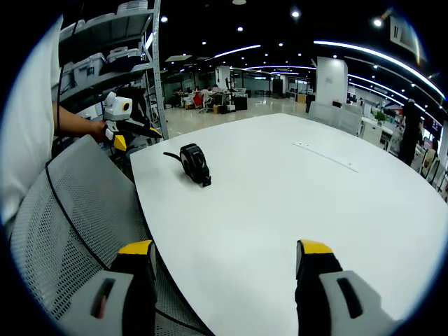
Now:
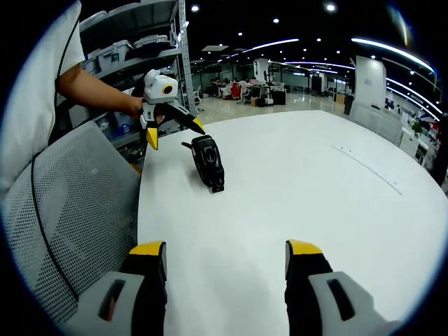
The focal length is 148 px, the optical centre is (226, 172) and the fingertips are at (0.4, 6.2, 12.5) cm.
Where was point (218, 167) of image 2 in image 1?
[204, 167]
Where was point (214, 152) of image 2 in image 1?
[201, 156]
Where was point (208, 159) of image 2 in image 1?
[197, 162]
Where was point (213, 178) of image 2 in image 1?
[201, 176]
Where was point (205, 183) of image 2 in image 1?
[195, 181]
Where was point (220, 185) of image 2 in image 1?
[208, 181]
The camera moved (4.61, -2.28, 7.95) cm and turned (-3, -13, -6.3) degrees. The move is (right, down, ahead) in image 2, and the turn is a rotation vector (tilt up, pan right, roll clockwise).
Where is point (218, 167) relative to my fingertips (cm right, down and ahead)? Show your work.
In image 1: (204, 167)
Lens distortion: small
With the camera's turn undone = (204, 167) rotated by (3, 13, 6.3) degrees = (239, 159)
Shift in x = 239 − 218 = 21 px
Pixels from centre = 239 − 226 = 13 px
Depth = (focal length × move right − pixels from centre × move ahead) ÷ shift = (148 × 4.61 − 13 × 7.95) ÷ 21 = (682.28 − 103.35) ÷ 21 = 578.93 ÷ 21 = 27.6 cm
Right of the camera = (x − centre x) × depth ÷ focal length = (218 − 226) × 27.6 ÷ 148 = -1.5 cm
Down from the camera = (y − centre y) × depth ÷ focal length = (167 − 172) × 27.6 ÷ 148 = -0.9 cm
Offset = (right, down, depth) − fingertips = (-1.5, -0.9, 27.6) − (0.4, 6.2, 12.5) = (-1.9, -7.1, 15.1) cm
Between the fingers? no
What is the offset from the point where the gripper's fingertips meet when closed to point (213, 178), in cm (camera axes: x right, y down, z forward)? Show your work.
In image 1: (201, 176)
Lens distortion: small
With the camera's turn undone = (201, 176) rotated by (3, 13, 6.3) degrees = (235, 167)
Shift in x = 235 − 213 = 22 px
Pixels from centre = 235 − 226 = 9 px
Depth = (focal length × move right − pixels from centre × move ahead) ÷ shift = (148 × 4.61 − 9 × 7.95) ÷ 22 = (682.28 − 71.55) ÷ 22 = 610.73 ÷ 22 = 27.8 cm
Right of the camera = (x − centre x) × depth ÷ focal length = (213 − 226) × 27.8 ÷ 148 = -2.4 cm
Down from the camera = (y − centre y) × depth ÷ focal length = (178 − 172) × 27.8 ÷ 148 = 1.1 cm
Offset = (right, down, depth) − fingertips = (-2.4, 1.1, 27.8) − (0.4, 6.2, 12.5) = (-2.8, -5.1, 15.3) cm
Between the fingers? no
